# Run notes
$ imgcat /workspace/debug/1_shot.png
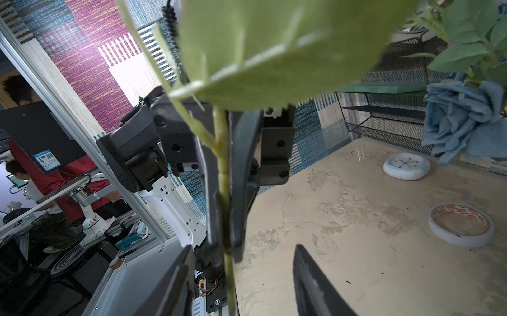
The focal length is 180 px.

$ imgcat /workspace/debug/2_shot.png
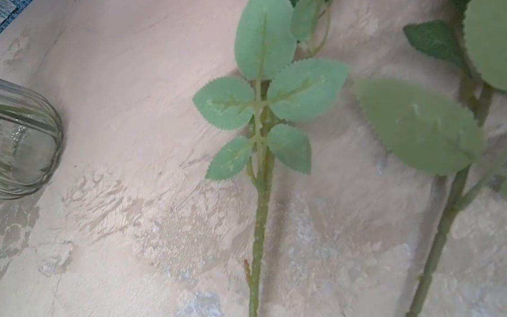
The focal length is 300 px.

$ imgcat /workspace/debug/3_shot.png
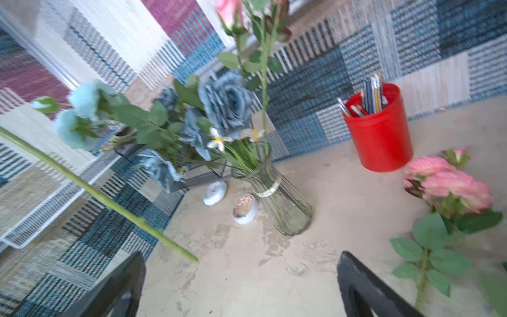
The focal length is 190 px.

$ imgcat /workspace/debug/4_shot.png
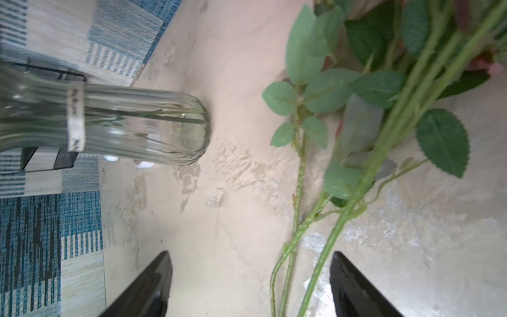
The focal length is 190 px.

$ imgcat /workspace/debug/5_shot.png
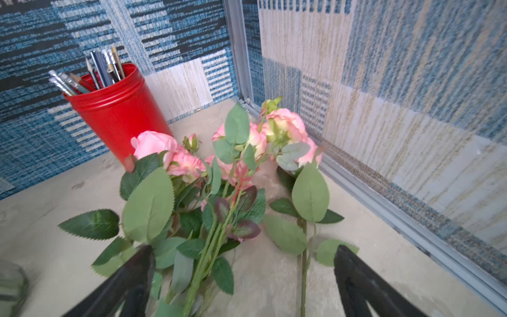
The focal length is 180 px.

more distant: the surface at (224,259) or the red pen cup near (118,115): the red pen cup near (118,115)
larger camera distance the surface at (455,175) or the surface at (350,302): the surface at (455,175)
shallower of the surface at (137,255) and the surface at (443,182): the surface at (137,255)
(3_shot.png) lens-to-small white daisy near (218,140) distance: 0.294 m
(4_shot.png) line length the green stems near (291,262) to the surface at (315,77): 0.166 m
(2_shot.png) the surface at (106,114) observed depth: 0.269 m
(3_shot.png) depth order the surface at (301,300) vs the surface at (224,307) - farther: the surface at (224,307)
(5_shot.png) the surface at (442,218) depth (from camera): 0.218 m
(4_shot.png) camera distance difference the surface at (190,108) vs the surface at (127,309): 0.213 m
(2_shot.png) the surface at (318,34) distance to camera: 0.217 m
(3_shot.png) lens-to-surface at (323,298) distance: 0.344 m
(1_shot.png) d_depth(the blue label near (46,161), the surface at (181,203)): 0.212 m
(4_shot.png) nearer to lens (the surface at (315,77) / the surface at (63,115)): the surface at (315,77)
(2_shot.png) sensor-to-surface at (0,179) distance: 0.243 m
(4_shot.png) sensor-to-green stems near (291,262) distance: 0.200 m
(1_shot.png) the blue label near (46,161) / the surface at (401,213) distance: 1.194 m
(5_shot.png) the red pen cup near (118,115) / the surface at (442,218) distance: 0.454 m
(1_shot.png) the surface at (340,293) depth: 0.385 m
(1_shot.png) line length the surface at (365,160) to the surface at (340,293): 0.481 m
